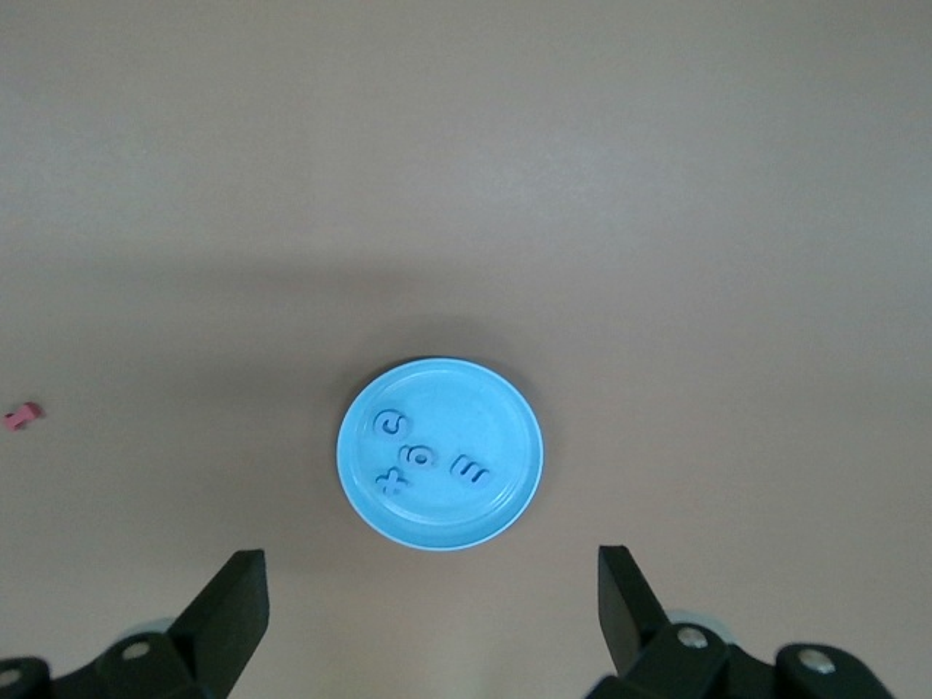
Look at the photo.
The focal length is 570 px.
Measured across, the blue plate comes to 198 mm.
